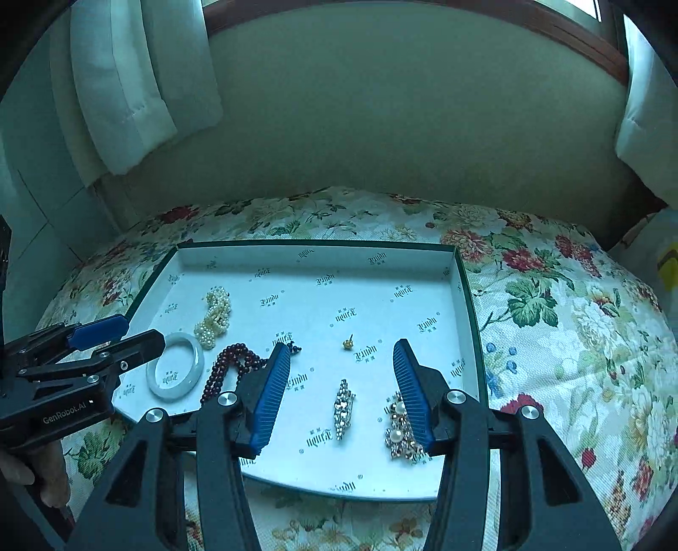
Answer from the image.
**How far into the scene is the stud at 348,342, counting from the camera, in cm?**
Around 20.8 cm.

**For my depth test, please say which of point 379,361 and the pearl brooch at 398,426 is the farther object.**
Point 379,361.

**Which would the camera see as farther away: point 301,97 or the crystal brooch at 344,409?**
Point 301,97.

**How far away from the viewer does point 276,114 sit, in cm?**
Around 37.8 cm.

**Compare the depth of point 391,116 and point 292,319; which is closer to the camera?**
Point 292,319.

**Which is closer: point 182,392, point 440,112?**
Point 182,392.

